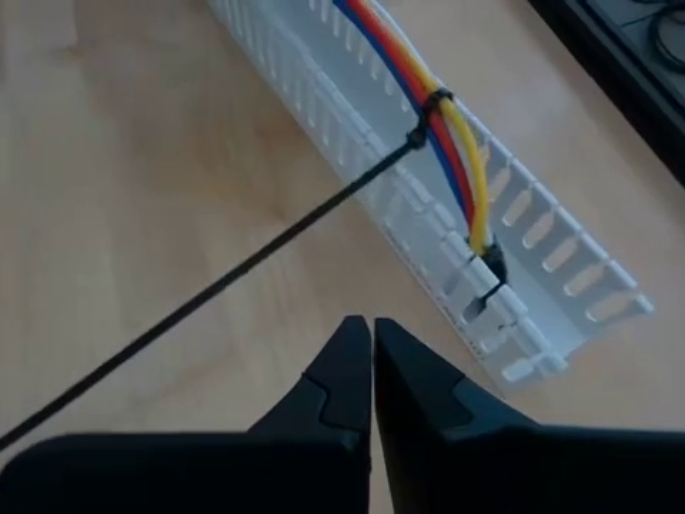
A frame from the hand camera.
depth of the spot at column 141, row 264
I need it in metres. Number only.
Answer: 0.222
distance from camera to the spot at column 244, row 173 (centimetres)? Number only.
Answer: 25.1
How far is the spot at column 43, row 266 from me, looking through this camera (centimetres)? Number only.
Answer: 21.7
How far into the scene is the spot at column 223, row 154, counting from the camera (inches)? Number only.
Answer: 10.1
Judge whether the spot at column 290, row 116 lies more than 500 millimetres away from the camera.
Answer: no
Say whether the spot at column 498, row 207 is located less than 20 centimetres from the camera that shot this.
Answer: no
